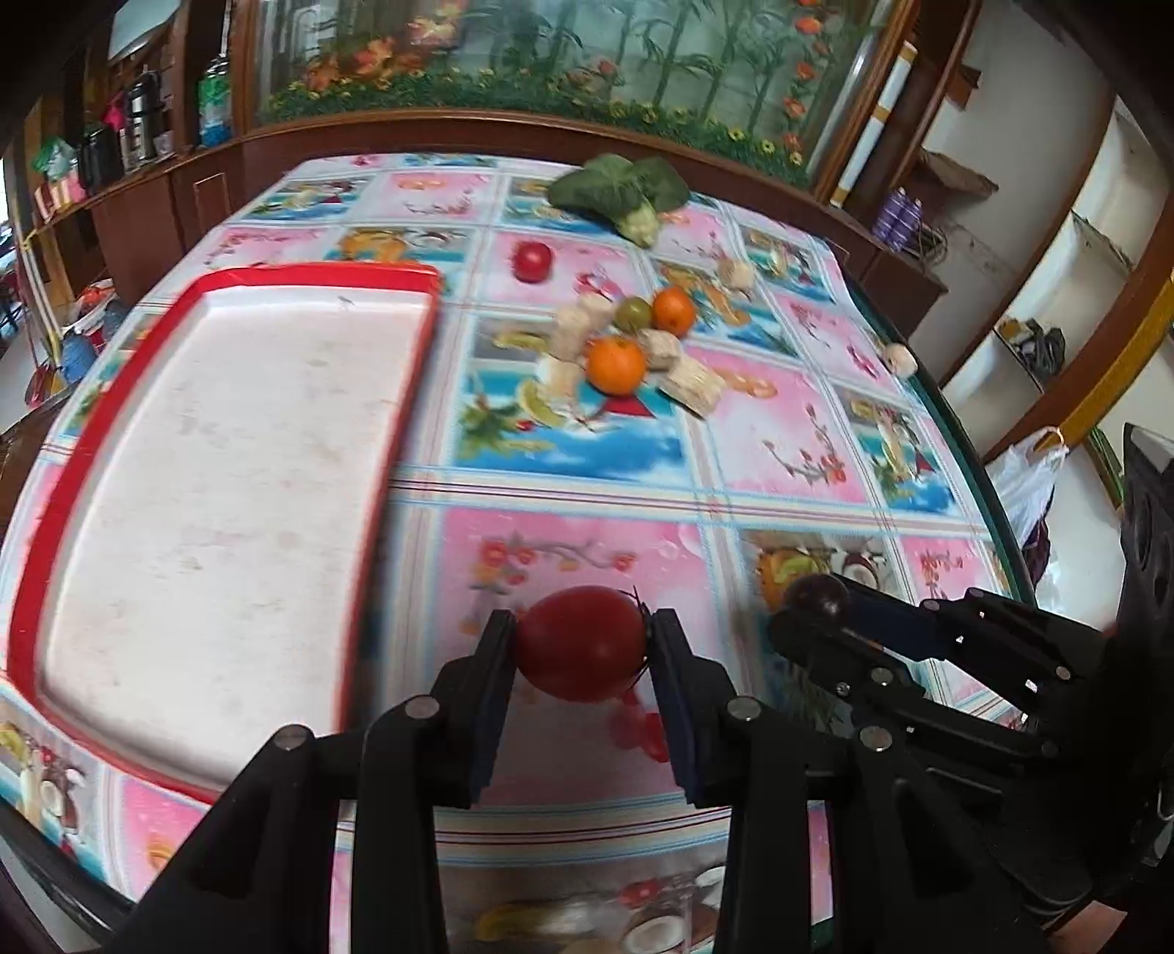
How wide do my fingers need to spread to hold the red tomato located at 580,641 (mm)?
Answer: Roughly 31 millimeters.
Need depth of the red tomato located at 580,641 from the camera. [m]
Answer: Roughly 0.100 meters.
